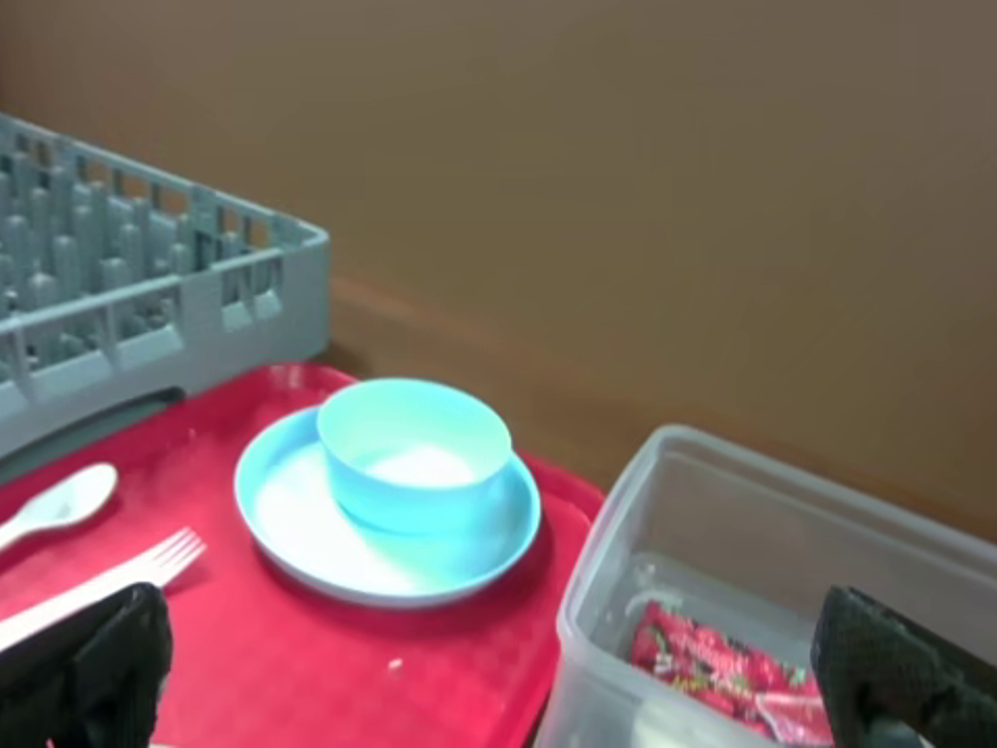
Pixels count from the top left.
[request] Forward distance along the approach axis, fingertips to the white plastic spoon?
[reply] About 23.0cm.
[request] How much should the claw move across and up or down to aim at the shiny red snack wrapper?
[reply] Translate 11.8cm right and 20.9cm down.
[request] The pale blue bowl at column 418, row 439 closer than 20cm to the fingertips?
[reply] Nope.
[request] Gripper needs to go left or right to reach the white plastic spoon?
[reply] I'd say left.
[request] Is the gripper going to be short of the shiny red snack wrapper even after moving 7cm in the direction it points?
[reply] Yep.
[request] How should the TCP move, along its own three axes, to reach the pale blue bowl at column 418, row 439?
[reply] Shift 5.3cm left, 16.4cm down and 33.1cm forward.
